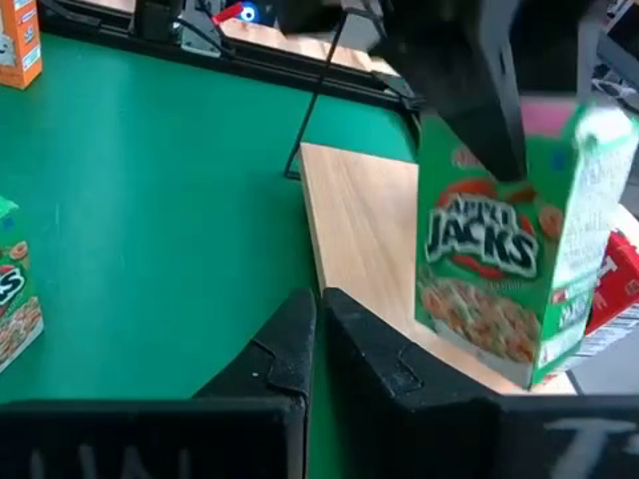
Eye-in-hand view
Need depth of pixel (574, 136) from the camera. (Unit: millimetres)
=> 160 mm.
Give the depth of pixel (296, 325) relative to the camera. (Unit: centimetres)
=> 8.2 cm.
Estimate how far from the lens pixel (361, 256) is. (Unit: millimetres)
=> 365 mm.
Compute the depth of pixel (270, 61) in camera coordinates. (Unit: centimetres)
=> 59.2 cm.
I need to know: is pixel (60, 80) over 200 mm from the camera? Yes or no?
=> Yes.
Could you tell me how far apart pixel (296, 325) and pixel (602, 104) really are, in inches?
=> 6.0 in.
